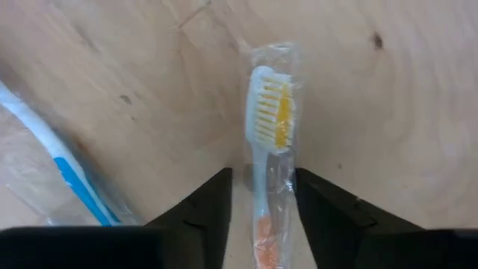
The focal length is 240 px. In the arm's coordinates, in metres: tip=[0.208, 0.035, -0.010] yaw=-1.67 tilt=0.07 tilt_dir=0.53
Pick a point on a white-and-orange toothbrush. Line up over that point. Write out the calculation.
White-and-orange toothbrush: pixel (270, 128)
Going straight down, the gripper lands at: (263, 176)
Error right in the image ≈ 0.000 m
Error up in the image ≈ 0.026 m
Image right, in the arm's axes = (cos(yaw), sin(yaw)) = (cos(-1.67), sin(-1.67)) = (-0.099, -0.995)
Image up, in the arm's axes = (-sin(yaw), cos(yaw)) = (0.995, -0.099)
Move = error right * image right + error up * image up = 0.000 * (-0.099, -0.995) + 0.026 * (0.995, -0.099) = (0.026, -0.003) m
Goal = tip + move = (0.208, 0.035) + (0.026, -0.003) = (0.234, 0.032) m
Length of the move = sqrt(0.026^2 + (-0.003)^2) = 0.026 m
Lined up already (within 0.02 m)? 0.026 >= 0.02, so no
